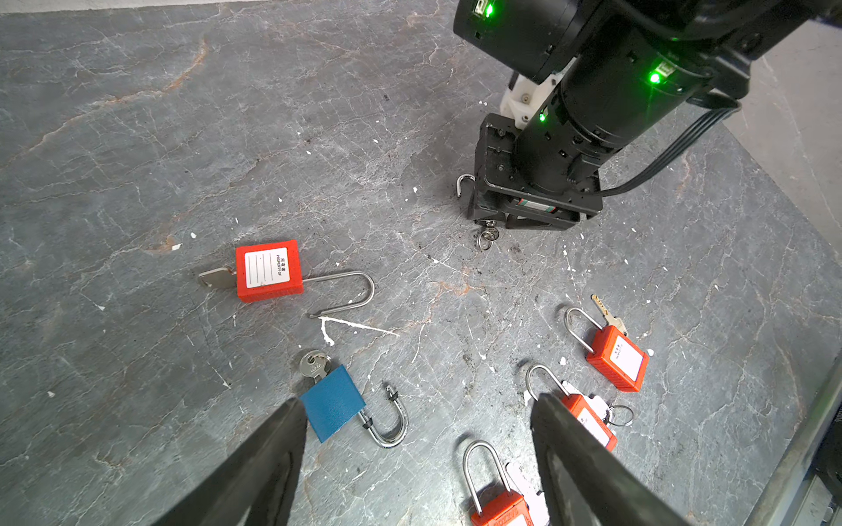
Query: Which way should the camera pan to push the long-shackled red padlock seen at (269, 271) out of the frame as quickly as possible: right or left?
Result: right
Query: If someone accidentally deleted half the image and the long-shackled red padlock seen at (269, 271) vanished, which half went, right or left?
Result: left
